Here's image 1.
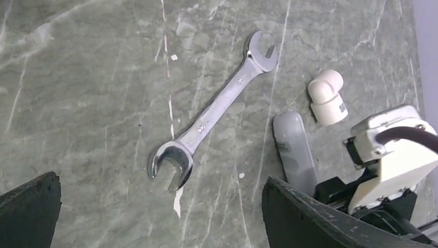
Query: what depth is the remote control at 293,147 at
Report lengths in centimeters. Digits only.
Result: 40.0
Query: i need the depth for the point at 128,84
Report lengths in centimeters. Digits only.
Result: 29.3
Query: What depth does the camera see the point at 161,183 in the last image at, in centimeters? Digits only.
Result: 30.3
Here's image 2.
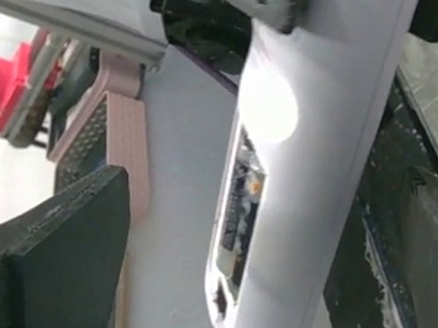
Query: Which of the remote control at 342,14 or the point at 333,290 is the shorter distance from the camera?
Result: remote control at 342,14
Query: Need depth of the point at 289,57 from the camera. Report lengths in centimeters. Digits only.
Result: 12.1
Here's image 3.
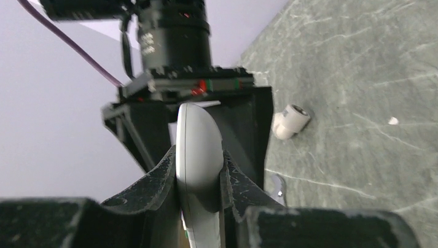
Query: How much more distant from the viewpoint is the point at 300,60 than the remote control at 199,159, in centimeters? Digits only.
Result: 38.1
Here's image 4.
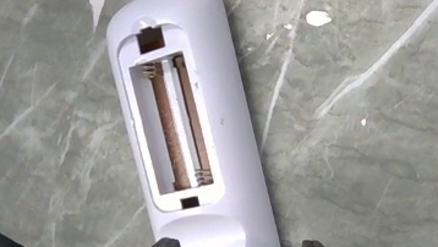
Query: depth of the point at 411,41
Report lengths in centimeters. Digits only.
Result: 16.9
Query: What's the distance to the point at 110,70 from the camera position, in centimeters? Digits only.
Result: 21.6
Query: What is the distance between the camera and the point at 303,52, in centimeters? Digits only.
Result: 18.3
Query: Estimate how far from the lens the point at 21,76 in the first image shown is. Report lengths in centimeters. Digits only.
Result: 23.5
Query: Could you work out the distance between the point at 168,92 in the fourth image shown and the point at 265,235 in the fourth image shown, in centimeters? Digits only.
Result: 6.0
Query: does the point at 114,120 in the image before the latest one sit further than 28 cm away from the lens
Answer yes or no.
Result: No
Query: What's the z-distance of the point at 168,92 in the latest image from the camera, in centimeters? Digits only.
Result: 18.8
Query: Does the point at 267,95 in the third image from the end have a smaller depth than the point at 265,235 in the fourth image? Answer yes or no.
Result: Yes
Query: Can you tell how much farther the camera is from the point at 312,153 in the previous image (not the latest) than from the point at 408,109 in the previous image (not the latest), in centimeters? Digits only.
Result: 10.2
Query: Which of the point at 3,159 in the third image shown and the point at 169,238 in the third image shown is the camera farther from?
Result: point at 3,159 in the third image shown
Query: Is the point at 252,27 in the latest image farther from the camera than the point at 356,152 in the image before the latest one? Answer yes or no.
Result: No
